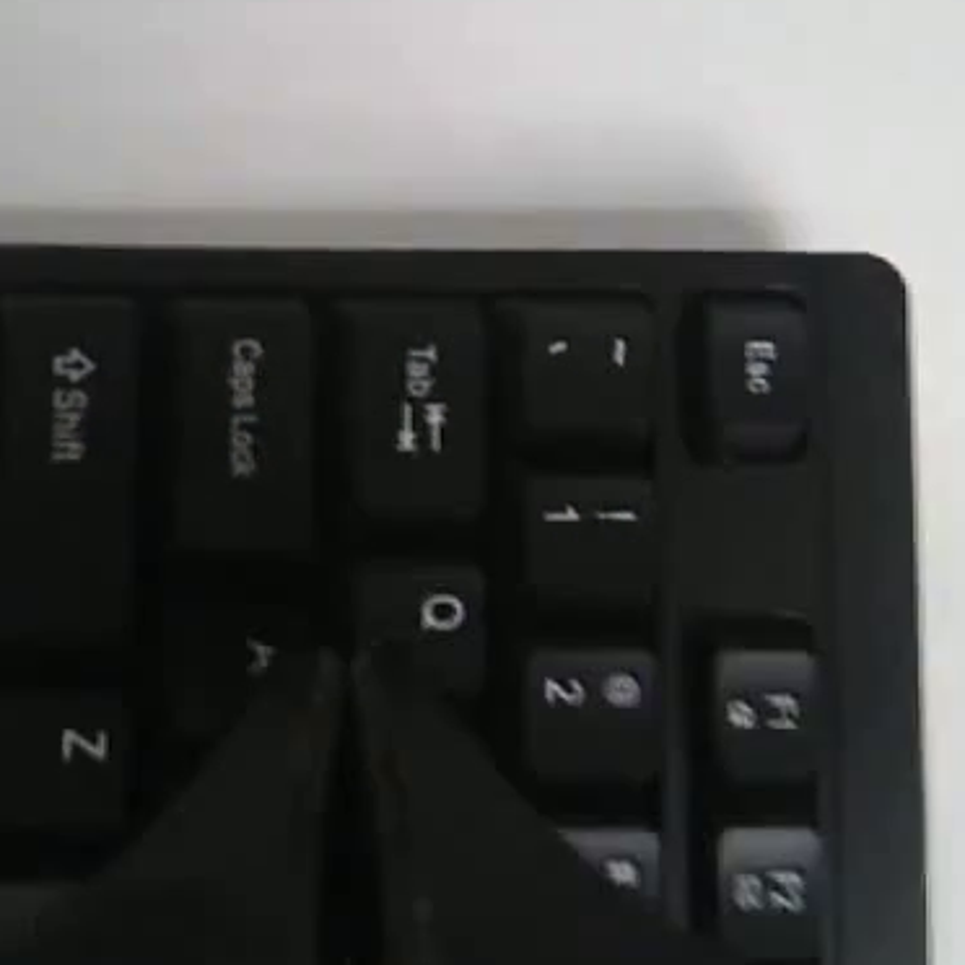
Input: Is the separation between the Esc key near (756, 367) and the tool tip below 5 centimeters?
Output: No
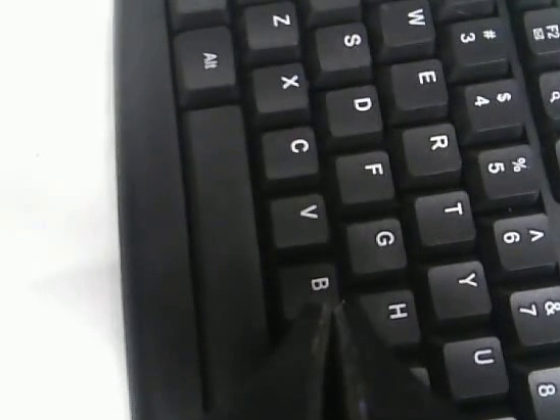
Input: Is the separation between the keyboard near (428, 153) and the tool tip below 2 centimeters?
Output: No
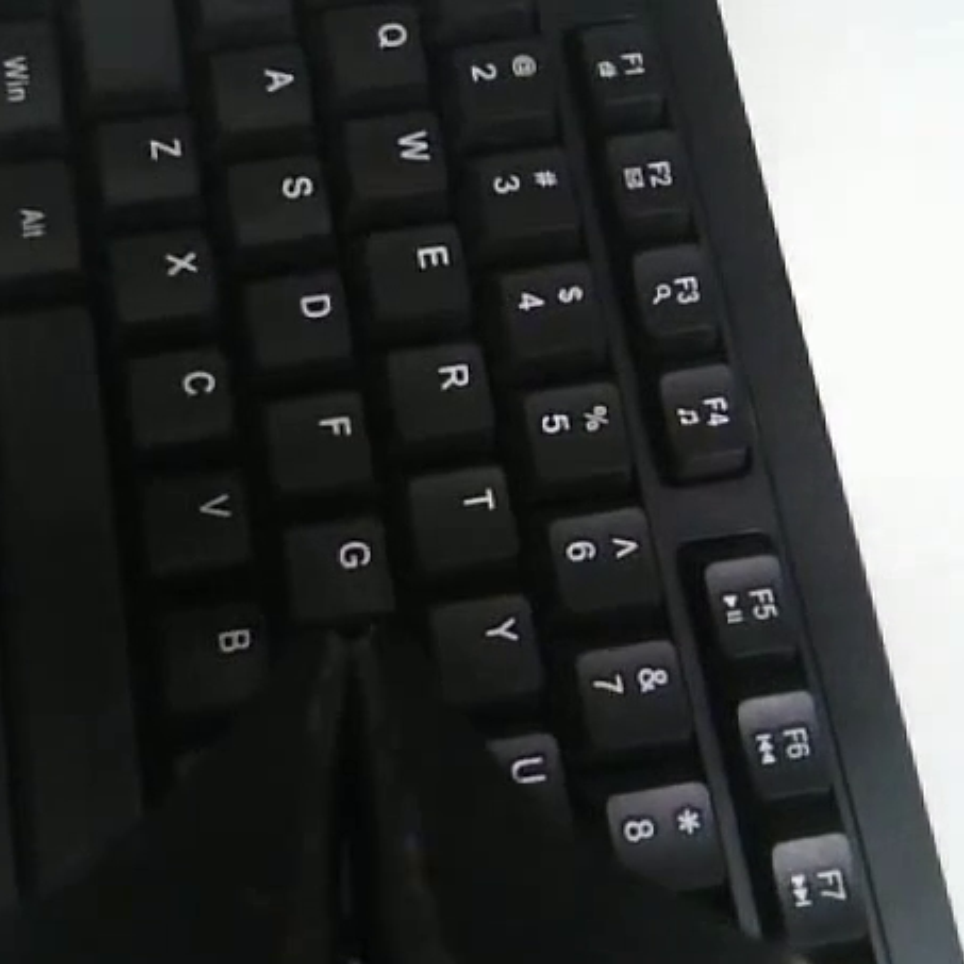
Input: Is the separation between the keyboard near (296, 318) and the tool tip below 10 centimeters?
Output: Yes
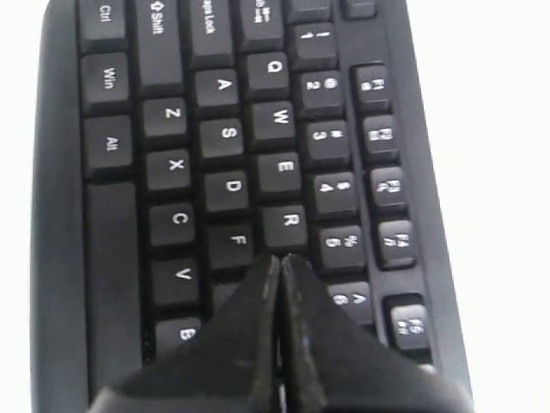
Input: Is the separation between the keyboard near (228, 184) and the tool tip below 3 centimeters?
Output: No
